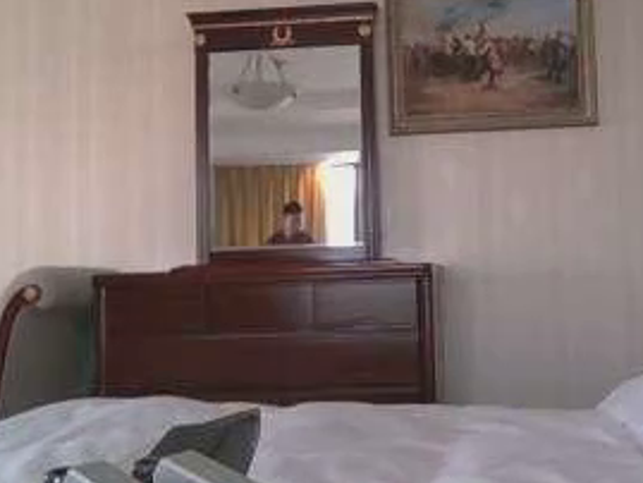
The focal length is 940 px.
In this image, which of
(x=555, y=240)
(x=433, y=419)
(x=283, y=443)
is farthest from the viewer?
(x=555, y=240)

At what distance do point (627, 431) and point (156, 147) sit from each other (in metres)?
2.772

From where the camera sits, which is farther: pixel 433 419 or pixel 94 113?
pixel 94 113

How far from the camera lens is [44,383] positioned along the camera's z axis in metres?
3.284

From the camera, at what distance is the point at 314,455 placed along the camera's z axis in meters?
1.131

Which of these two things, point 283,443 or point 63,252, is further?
point 63,252

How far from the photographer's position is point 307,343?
10.402 ft

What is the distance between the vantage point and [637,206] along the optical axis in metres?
3.420

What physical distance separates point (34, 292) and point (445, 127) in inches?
61.90

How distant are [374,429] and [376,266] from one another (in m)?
1.854

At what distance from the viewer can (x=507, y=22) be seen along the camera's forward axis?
3.538 meters

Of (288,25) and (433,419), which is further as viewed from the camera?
(288,25)

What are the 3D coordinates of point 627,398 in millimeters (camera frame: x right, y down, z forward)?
(499, 256, 1485)

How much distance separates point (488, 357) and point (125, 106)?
1.732 meters

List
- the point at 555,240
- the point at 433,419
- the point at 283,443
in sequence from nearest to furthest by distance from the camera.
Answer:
the point at 283,443, the point at 433,419, the point at 555,240

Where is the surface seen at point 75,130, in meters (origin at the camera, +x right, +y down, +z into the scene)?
(-0.962, -0.444, 3.849)

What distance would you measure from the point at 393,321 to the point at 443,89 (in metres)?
0.990

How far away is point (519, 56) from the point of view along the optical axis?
3.524m

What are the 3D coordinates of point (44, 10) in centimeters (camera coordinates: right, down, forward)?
(-110.1, -93.1, 389.6)

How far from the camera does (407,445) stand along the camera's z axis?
1.186 meters

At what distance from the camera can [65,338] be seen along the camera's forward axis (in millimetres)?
3313

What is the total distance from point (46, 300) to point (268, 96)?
1.153m

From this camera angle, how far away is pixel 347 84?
361.5cm
